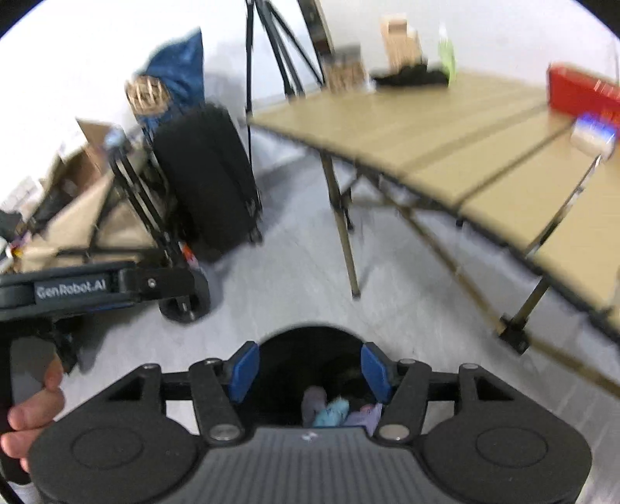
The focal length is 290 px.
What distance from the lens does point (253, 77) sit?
1.006m

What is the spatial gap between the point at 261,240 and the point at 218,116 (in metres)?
0.485

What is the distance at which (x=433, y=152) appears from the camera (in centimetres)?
22.7

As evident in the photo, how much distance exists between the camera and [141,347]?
874mm

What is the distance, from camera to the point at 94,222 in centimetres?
60.1

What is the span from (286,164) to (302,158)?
88 millimetres

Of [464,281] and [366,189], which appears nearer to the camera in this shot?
[464,281]

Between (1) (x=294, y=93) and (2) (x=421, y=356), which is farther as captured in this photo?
(1) (x=294, y=93)

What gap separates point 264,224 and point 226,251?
0.195 meters

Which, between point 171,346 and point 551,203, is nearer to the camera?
point 551,203

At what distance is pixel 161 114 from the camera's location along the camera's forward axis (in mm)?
810

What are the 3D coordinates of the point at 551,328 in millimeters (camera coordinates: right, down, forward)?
(603, 121, 525)

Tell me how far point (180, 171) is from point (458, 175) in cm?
84.7

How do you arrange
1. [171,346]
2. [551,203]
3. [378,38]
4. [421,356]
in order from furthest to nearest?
[378,38] → [171,346] → [421,356] → [551,203]

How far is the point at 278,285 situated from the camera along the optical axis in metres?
0.894

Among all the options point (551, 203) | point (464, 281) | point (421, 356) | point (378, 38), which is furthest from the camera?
point (378, 38)

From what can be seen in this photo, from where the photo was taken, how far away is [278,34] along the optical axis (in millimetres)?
711

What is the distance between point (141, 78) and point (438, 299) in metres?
1.222

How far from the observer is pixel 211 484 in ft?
0.129

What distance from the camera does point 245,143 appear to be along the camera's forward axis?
1207mm

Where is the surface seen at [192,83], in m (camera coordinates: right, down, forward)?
(-0.415, -0.684, 0.776)

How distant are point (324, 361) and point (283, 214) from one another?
81.2 centimetres

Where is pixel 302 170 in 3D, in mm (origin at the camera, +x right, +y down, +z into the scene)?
(-42, -558, 1410)
